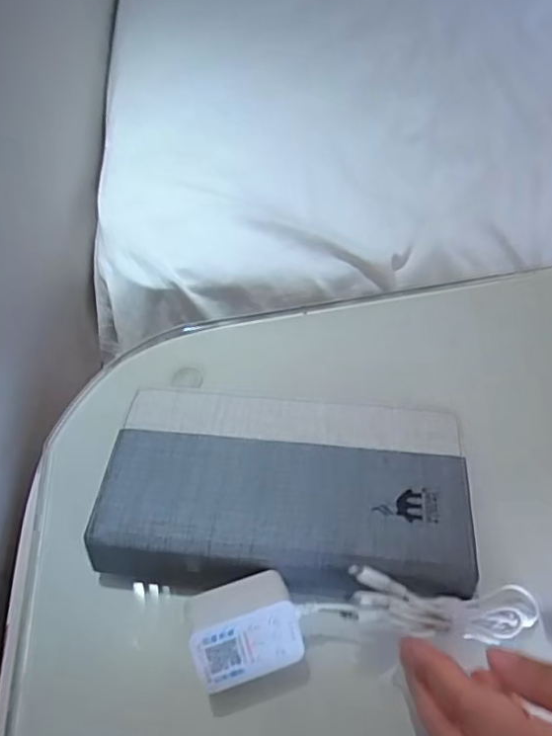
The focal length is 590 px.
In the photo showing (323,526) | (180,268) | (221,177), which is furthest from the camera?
(221,177)

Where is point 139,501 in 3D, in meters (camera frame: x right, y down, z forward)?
(-0.084, 0.082, 0.364)

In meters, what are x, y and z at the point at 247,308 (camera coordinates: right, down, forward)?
(-0.030, -0.062, 0.618)

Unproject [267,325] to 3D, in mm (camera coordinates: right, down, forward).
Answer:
(-8, -36, 500)

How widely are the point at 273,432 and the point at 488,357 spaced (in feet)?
0.689

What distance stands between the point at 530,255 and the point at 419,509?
383 mm

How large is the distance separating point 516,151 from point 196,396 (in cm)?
50.6

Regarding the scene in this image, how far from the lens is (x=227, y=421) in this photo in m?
0.399

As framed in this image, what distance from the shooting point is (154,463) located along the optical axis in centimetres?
37.9

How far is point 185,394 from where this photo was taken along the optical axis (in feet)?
1.356

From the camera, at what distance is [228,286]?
23.60 inches

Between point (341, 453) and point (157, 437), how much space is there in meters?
0.121

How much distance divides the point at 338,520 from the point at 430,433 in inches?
3.43

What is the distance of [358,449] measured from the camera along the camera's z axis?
384mm

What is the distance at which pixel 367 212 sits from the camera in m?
0.616

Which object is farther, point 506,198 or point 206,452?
point 506,198

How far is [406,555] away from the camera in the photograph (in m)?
0.342

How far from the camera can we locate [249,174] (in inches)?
25.75

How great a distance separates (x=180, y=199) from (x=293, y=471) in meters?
0.378

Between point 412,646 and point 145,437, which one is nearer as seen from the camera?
point 412,646

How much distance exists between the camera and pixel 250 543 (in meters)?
0.347

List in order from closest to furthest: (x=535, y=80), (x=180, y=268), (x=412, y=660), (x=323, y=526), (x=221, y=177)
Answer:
(x=412, y=660), (x=323, y=526), (x=180, y=268), (x=221, y=177), (x=535, y=80)

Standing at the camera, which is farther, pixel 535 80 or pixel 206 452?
pixel 535 80
